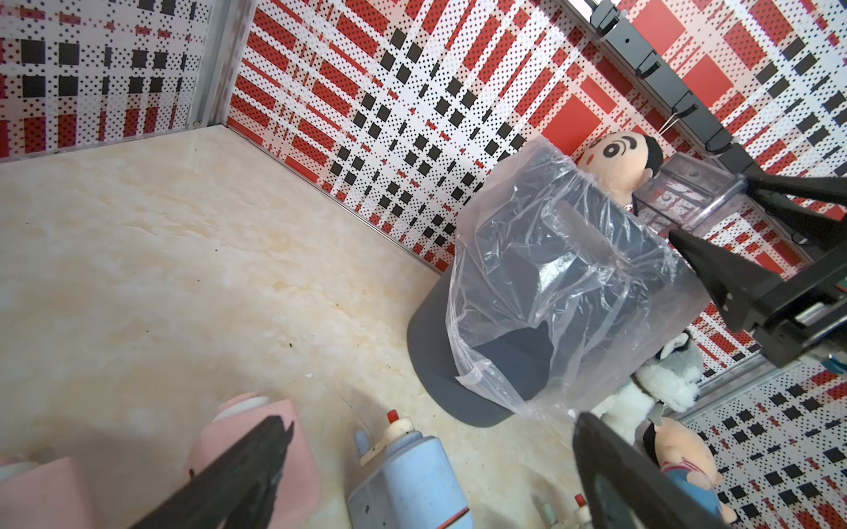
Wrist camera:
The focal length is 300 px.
Which way is the pink sharpener at column 305, row 467, left or right of the gripper jaws?
[A] left
[B] right
A
In this image, how far are the gripper's fingertips from the bin at column 440, row 352?
[A] 26.3 cm
[B] 12.2 cm
A
To point the jaws dead-on at the pale blue sharpener at column 412, row 476, how much should they move horizontally and vertically in the end effector's frame?
[A] 1.1 cm left and 13.5 cm down
[B] 1.1 cm left and 13.5 cm up
A
Vertically, in the gripper's view, how far is the pink sharpener at column 305, row 467 from the jaws' center line?
[A] 9.6 cm down
[B] 9.6 cm up
A
Determine the axial distance between the fingertips and the pale blue sharpener at column 412, row 476.
[A] 2.9 cm
[B] 6.2 cm
[C] 13.3 cm
B
Forward gap along the tool axis between gripper tips and the pink sharpener at column 305, row 467?
[A] 4.5 cm
[B] 1.2 cm
[C] 2.9 cm
[D] 1.9 cm
A
